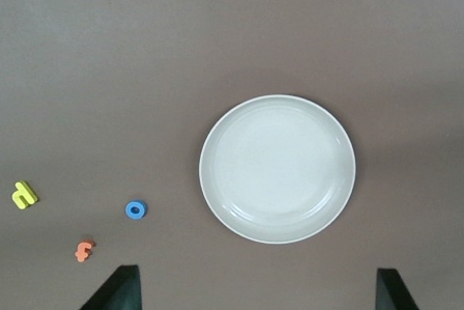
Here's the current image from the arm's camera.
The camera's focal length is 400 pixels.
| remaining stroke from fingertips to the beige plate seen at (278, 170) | 36.5 cm. |
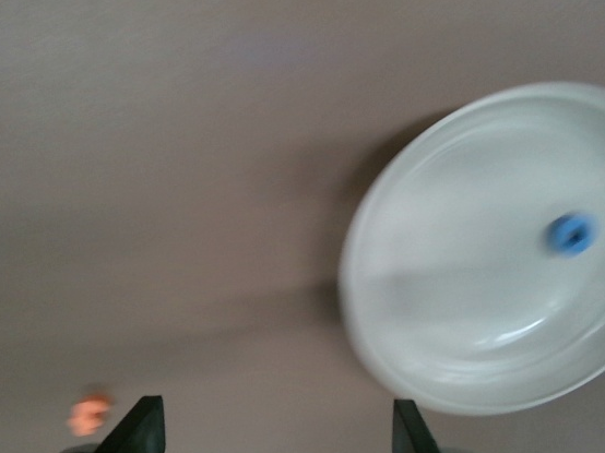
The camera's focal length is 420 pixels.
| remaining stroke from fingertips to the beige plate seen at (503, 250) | 10.0 cm. |
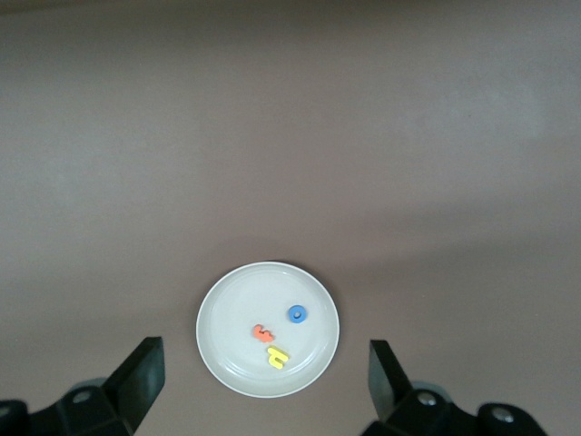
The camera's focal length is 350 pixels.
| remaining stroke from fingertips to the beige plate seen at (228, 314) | 32.7 cm. |
